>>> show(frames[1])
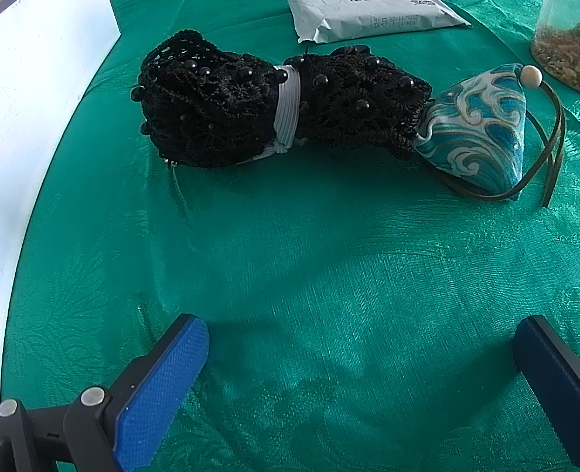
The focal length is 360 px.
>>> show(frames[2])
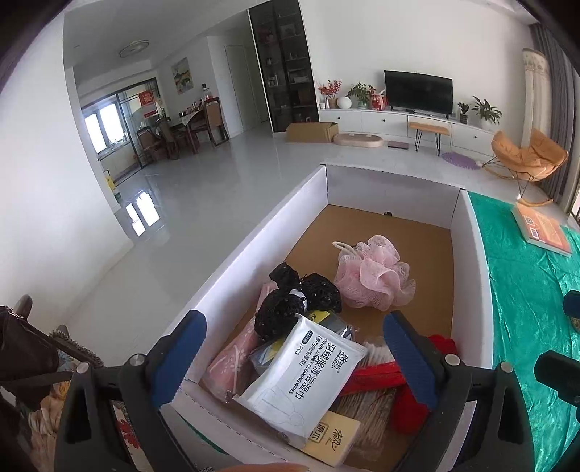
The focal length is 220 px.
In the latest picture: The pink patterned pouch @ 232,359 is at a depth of 22.4 cm.
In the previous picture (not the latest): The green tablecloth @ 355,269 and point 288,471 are 7.1 cm apart.
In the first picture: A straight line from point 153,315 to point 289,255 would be 5.6 cm long.
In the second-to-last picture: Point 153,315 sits 12.8 cm from the camera.
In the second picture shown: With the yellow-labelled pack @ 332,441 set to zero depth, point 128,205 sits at 220.5 cm.
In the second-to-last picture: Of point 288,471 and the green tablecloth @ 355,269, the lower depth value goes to point 288,471.
